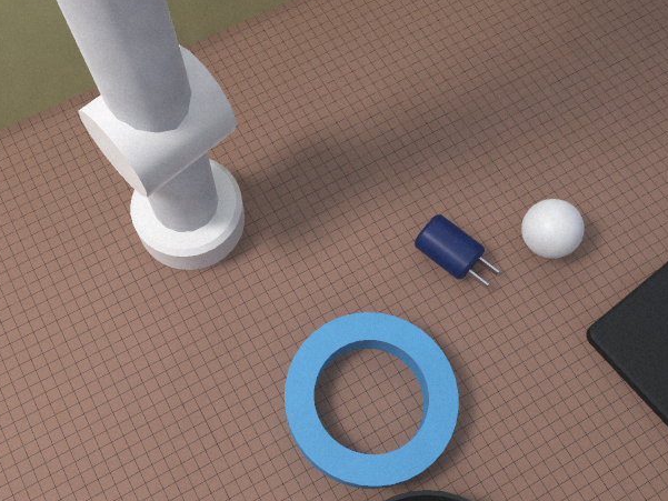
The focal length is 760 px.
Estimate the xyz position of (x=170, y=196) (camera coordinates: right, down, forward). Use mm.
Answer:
(-103, -34, 476)

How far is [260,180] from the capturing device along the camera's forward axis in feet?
1.924

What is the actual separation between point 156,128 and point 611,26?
1.410 ft

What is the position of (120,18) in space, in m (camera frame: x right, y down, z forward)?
(-0.093, -0.101, 0.327)

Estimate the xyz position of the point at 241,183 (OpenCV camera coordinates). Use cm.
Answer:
(-7.1, -5.1, 58.5)

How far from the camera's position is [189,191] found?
0.478m

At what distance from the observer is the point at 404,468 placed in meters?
0.489

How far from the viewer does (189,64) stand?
0.416 meters

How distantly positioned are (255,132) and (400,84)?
0.125 meters

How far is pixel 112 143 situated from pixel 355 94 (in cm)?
26.3

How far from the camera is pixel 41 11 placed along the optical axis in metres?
0.515

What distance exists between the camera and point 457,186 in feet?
1.940

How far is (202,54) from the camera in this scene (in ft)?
2.056

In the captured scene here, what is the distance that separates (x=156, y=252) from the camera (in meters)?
0.536

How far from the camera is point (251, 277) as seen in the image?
1.828 ft
